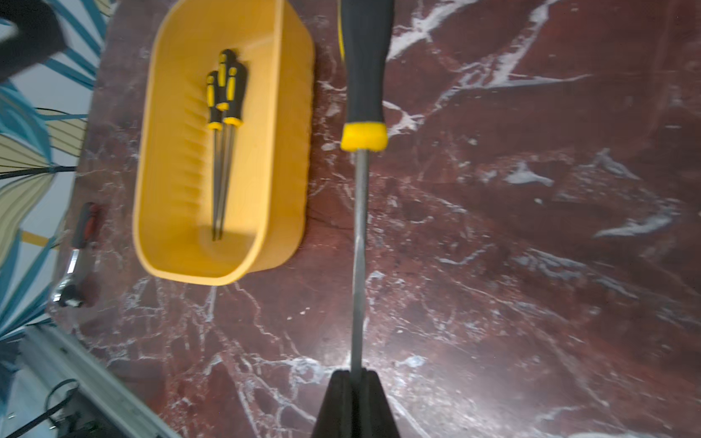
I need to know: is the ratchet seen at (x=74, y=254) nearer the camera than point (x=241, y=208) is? Nope
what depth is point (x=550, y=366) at 0.169 m
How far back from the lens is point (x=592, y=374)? 0.160 m
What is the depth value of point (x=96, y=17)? 0.531 m
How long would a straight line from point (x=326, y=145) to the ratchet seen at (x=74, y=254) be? 0.444 m
